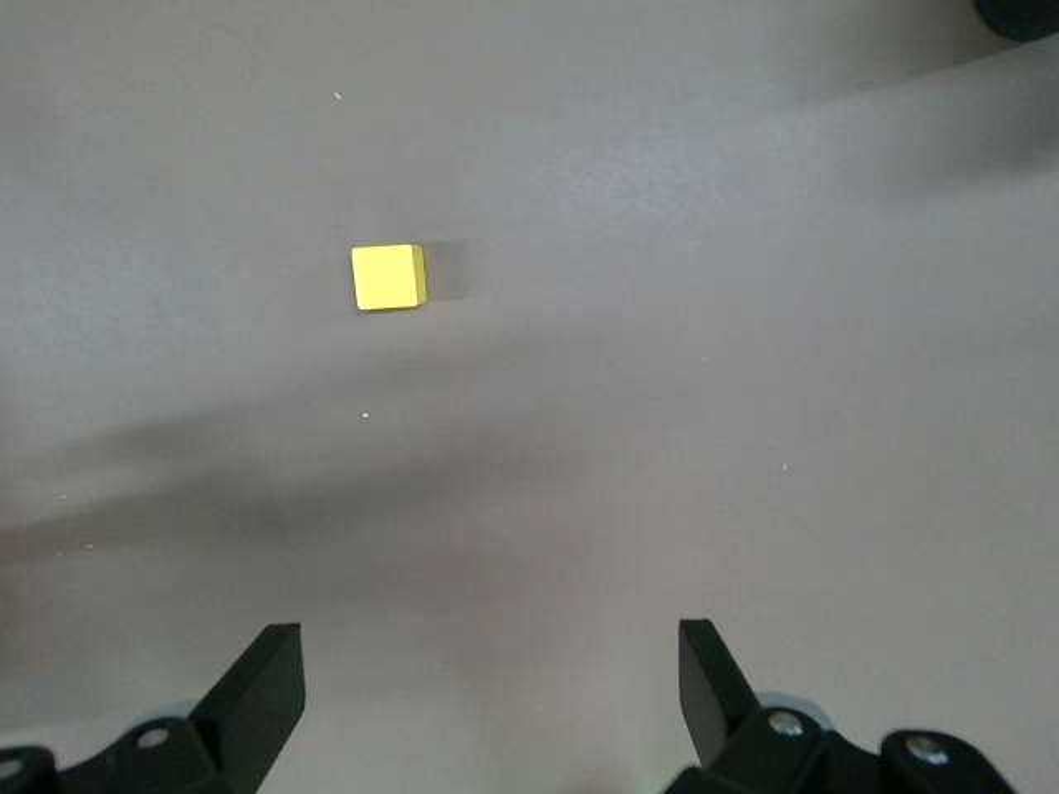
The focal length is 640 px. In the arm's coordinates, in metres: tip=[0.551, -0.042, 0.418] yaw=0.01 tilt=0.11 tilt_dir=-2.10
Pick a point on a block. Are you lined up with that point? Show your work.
Block: pixel (389, 275)
Spot straight below the gripper: (542, 369)
Offset right in the image ~ -0.120 m
Offset up in the image ~ 0.086 m
Image right, in the arm's axes = (cos(yaw), sin(yaw)) = (cos(0.01), sin(0.01)) = (1.000, 0.010)
Image up, in the arm's axes = (-sin(yaw), cos(yaw)) = (-0.010, 1.000)
Move = offset right * image right + offset up * image up = -0.120 * (1.000, 0.010) + 0.086 * (-0.010, 1.000) = (-0.121, 0.085) m
Target = tip + move = (0.551, -0.042) + (-0.121, 0.085) = (0.430, 0.043) m
Distance to move = sqrt((-0.121)**2 + 0.085**2) = 0.148 m
Lined up (within 0.02 m)? 0.148 >= 0.02, so no
